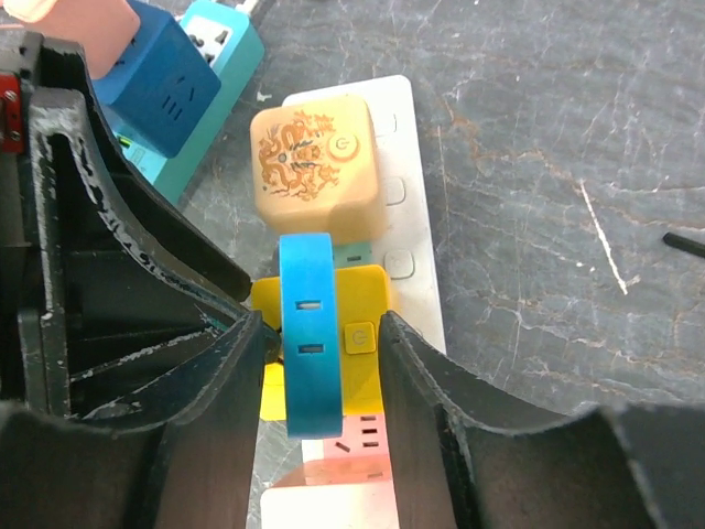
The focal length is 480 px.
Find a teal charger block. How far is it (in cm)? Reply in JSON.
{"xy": [216, 24], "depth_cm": 30.9}
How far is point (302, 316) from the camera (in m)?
0.14
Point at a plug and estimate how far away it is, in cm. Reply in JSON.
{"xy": [158, 88], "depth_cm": 25.3}
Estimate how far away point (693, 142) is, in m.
0.27
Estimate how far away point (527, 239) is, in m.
0.27
